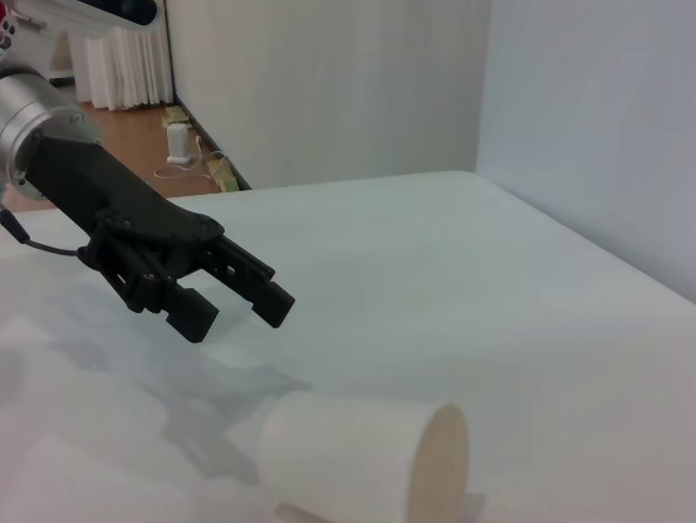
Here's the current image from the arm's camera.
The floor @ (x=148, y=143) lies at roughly 302 centimetres from the camera.
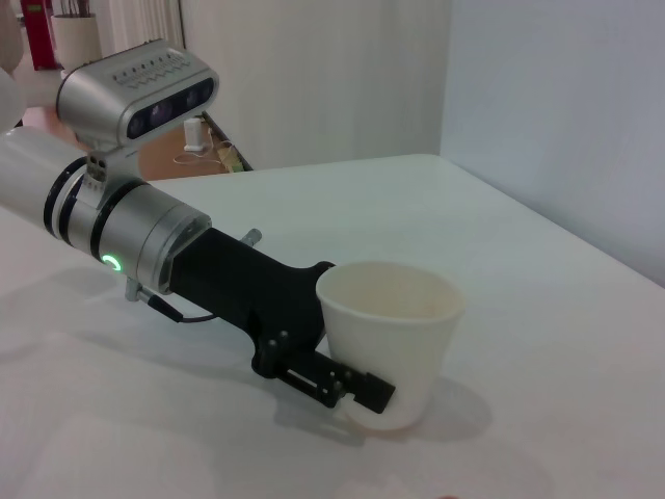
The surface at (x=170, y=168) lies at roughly 259 centimetres from the camera.
